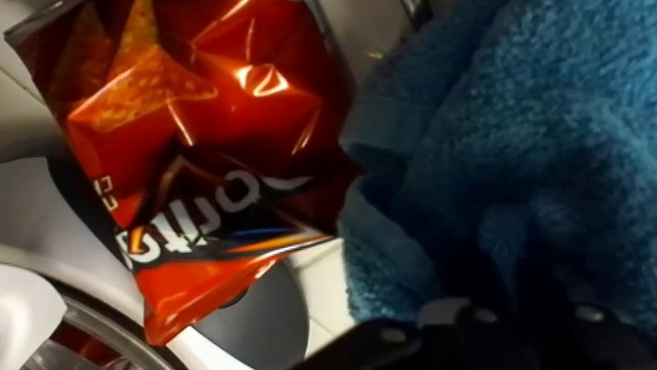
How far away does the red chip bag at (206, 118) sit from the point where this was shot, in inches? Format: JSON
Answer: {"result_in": 8.8}
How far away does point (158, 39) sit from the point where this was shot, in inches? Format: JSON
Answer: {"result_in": 8.2}
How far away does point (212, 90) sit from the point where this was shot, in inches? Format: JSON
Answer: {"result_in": 8.4}
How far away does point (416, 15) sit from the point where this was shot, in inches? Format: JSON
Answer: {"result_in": 7.6}
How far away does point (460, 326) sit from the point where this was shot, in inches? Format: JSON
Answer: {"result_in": 4.8}
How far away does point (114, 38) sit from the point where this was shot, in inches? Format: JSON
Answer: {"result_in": 8.3}
